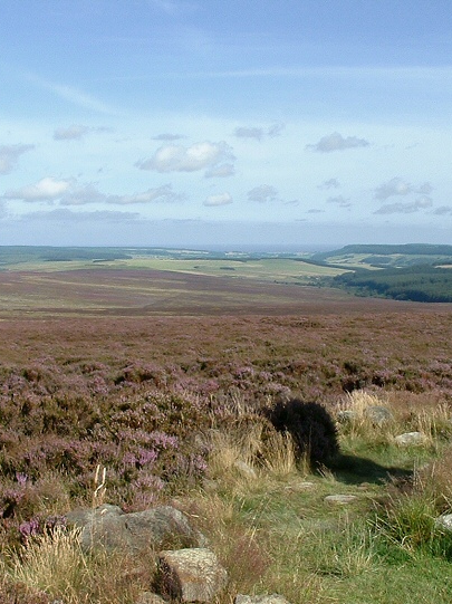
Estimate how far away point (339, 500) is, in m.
6.660
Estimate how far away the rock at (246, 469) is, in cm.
737.9
